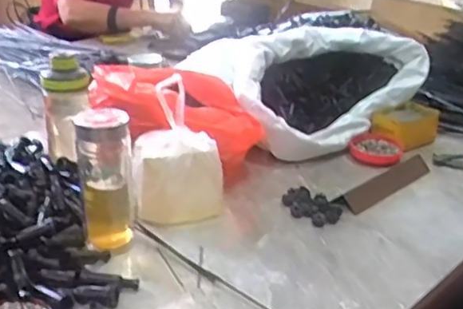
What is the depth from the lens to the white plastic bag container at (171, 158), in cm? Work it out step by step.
Opposite edges: (174, 73), (192, 222)
Actual size across the view: about 20.9 cm
Size in the image = sqrt((192 - 174)^2 + (222 - 73)^2) = 150 px
Focal length: about 600 px
Depth = focal length * actual size / size in the image = 600 * 20.9 / 150 = 83.6 cm
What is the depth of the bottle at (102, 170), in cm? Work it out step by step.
Opposite edges: (99, 108), (117, 248)
Actual size across the view: about 17.7 cm
Size in the image = sqrt((117 - 99)^2 + (248 - 108)^2) = 141 px
Depth = focal length * actual size / size in the image = 600 * 17.7 / 141 = 75.3 cm
